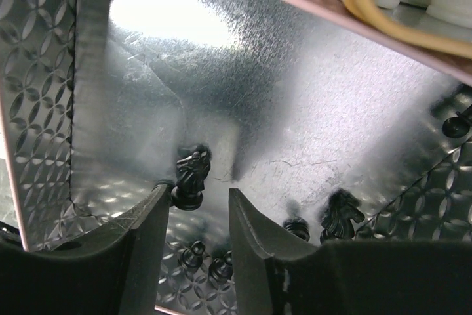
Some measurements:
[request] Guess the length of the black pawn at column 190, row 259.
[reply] Along its longest axis, the black pawn at column 190, row 259 measures 2.2 centimeters.
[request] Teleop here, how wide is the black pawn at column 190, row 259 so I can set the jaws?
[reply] The black pawn at column 190, row 259 is roughly 1.4 centimeters across.
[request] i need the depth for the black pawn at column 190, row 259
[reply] From the viewpoint of this photo, the black pawn at column 190, row 259 is 19.4 centimeters away.
